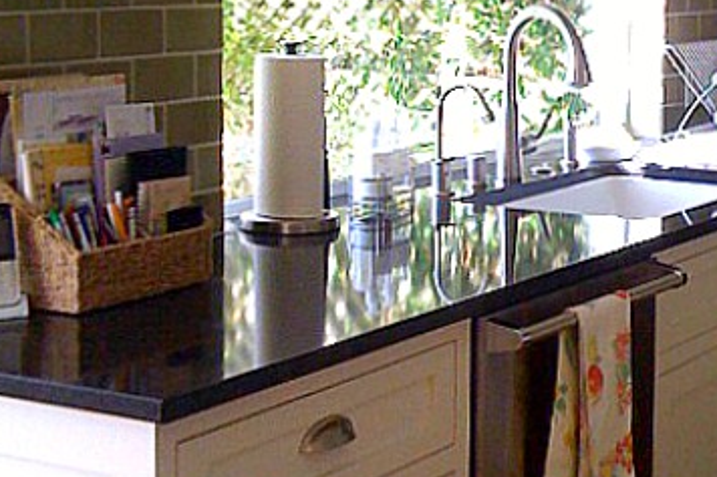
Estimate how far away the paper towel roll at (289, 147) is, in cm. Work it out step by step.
Edge pixels: (290, 54), (289, 222)
Real span ≈ 27.7 cm
Span in pixels = √((290 − 289)² + (222 − 54)²) = 168 px
Focal length ≈ 1860 px
Depth = focal length × real span / span in pixels = 1860 × 27.7 / 168 = 306.7 cm
